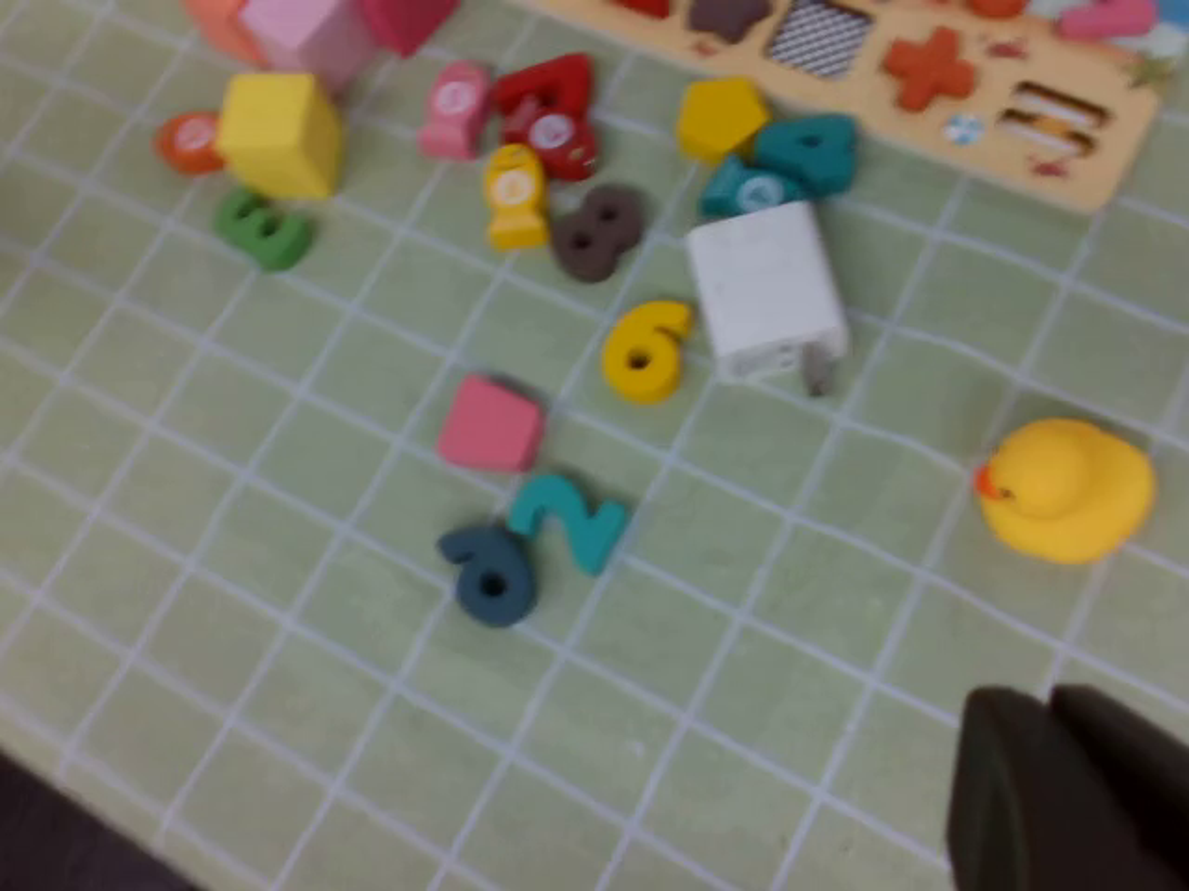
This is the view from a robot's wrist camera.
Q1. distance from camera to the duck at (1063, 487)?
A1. 350 millimetres

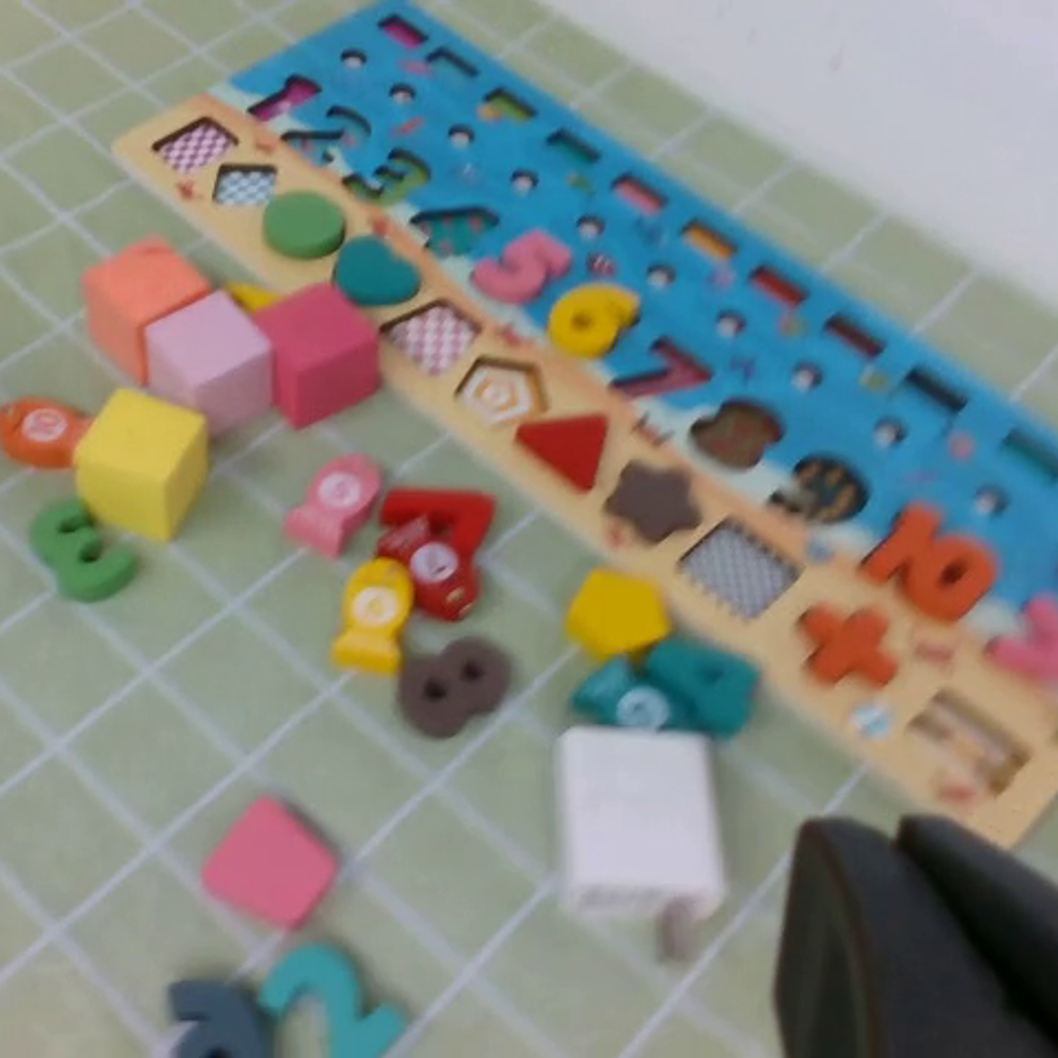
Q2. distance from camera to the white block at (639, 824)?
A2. 404 millimetres

